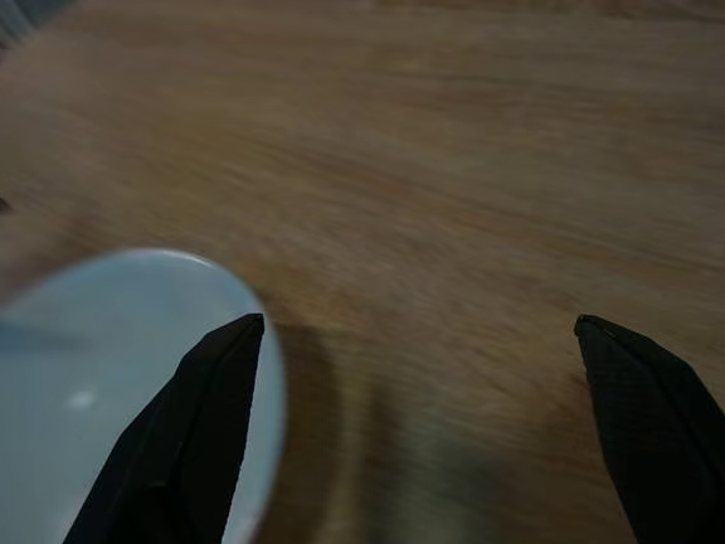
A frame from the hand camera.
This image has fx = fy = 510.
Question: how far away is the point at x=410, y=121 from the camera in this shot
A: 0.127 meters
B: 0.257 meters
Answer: B

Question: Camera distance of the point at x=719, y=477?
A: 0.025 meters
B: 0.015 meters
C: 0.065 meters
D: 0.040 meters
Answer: C

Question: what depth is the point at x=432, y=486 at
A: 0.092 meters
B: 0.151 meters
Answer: B

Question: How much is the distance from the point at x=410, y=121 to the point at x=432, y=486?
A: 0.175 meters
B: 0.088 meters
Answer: A

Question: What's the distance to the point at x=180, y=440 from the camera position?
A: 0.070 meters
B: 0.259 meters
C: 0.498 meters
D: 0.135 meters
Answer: A

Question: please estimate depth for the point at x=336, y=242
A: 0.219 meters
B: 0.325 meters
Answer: A

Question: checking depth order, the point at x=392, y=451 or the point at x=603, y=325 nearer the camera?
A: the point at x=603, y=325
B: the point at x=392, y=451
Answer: A

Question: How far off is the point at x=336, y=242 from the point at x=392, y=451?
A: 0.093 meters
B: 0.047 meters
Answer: A

